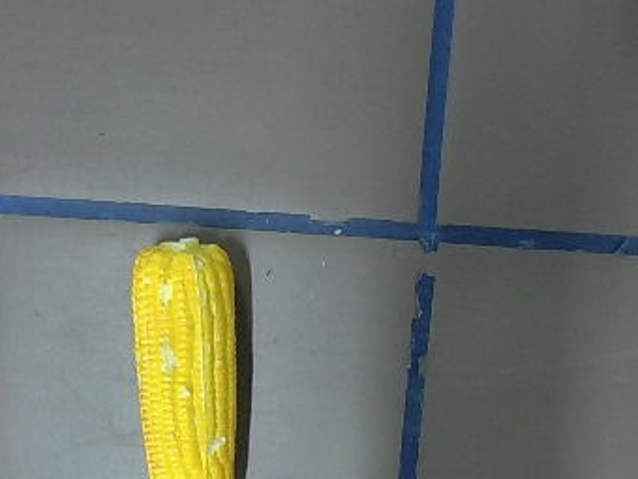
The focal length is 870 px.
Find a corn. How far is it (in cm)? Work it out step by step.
Position in the image: (184, 342)
Endpoints: (141, 412), (235, 409)
Apparent size = sqrt((235 - 141)**2 + (412 - 409)**2) = 94 px
Real size ~ 4.7 cm
Distance = focal length * real size / apparent size = 870 * 4.7 / 94 = 43.5 cm
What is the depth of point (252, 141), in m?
0.451
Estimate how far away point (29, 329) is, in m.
0.473
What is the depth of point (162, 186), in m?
0.456
